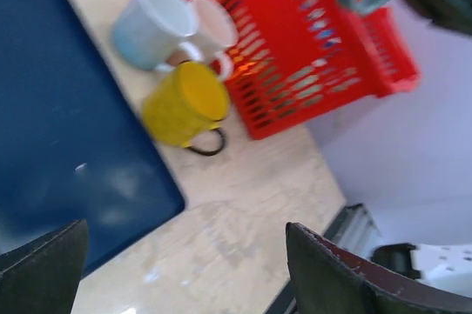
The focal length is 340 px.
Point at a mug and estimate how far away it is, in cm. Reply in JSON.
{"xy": [187, 105], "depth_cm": 39.8}
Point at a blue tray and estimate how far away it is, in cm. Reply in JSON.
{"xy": [40, 140], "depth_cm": 34.9}
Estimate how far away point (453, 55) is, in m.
0.645
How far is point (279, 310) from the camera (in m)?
0.500
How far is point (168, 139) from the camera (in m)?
0.451
